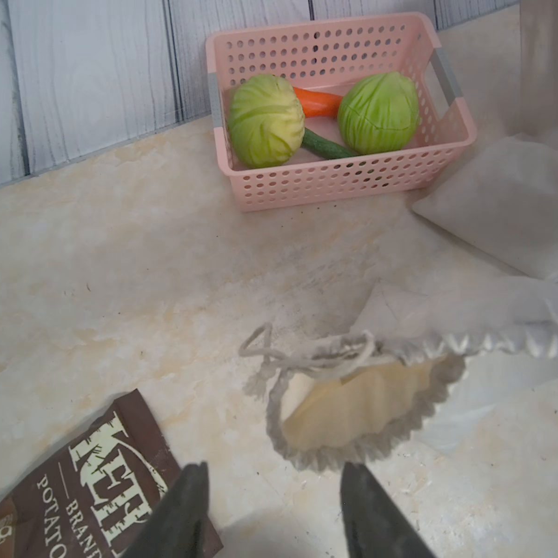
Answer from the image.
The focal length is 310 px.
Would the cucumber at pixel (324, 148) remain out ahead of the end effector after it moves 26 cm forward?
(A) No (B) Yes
B
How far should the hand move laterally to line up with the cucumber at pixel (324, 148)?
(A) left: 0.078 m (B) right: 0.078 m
B
